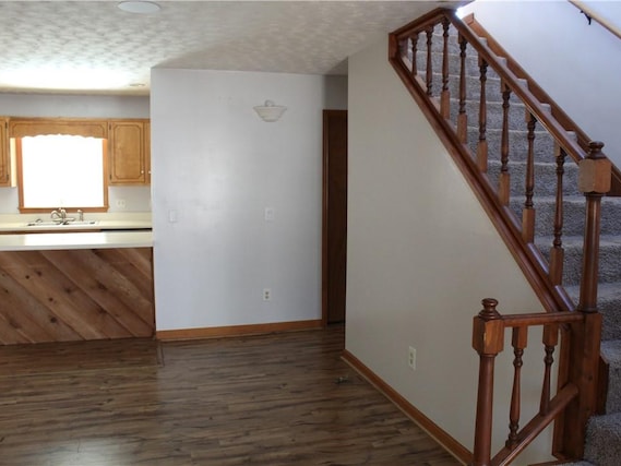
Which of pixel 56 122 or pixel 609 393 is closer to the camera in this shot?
pixel 609 393

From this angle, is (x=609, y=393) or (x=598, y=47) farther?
(x=598, y=47)

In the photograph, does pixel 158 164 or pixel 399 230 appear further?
pixel 158 164

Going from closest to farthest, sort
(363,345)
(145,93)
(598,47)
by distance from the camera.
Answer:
(598,47) < (363,345) < (145,93)

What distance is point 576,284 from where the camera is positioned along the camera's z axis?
258 centimetres

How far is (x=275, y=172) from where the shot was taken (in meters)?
5.16

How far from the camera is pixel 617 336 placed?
2474 mm

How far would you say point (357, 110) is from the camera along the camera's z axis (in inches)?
164

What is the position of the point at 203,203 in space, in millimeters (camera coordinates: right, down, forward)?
(-945, -260, 5001)

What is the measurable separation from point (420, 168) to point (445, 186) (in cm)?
29

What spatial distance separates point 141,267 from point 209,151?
1.19m

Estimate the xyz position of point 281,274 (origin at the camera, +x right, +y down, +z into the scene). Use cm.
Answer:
(-27, 39, 526)

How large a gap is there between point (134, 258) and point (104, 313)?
0.56 meters

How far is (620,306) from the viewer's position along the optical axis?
2.45m

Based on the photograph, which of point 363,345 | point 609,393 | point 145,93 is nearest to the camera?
point 609,393

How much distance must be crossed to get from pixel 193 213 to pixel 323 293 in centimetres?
142

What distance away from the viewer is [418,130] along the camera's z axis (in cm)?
333

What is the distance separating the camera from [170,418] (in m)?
3.41

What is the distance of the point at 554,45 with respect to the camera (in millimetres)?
3869

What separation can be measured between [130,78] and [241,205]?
1650 millimetres

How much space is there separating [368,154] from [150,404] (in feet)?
7.28

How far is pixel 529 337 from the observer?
2408mm

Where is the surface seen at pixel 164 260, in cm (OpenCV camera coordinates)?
(-128, 24, 496)
